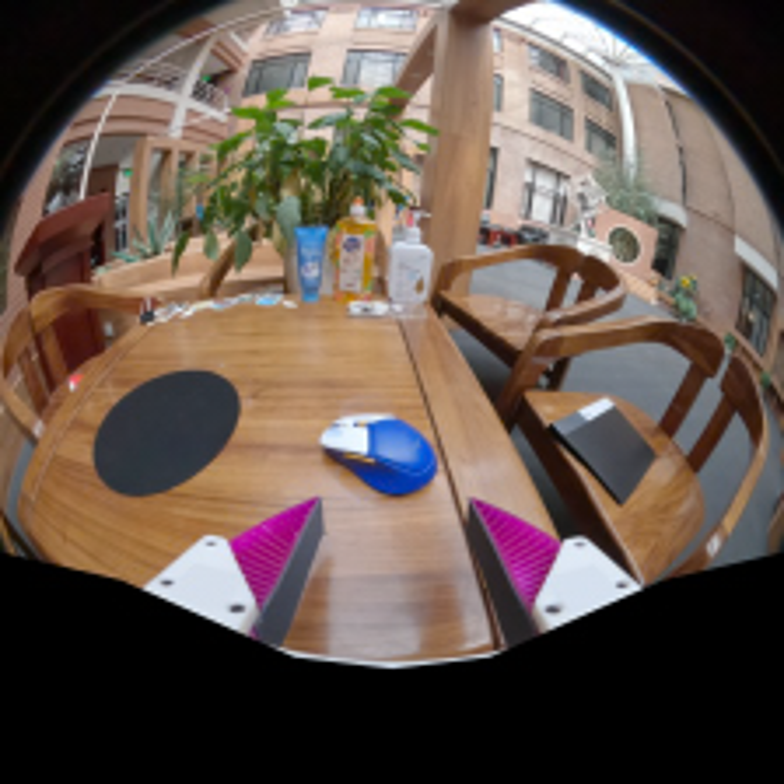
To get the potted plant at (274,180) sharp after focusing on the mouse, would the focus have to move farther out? Yes.
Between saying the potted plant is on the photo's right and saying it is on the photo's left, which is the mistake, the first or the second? The first.
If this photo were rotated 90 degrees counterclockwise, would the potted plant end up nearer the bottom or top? Bottom.
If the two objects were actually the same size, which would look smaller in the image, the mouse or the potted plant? The potted plant.
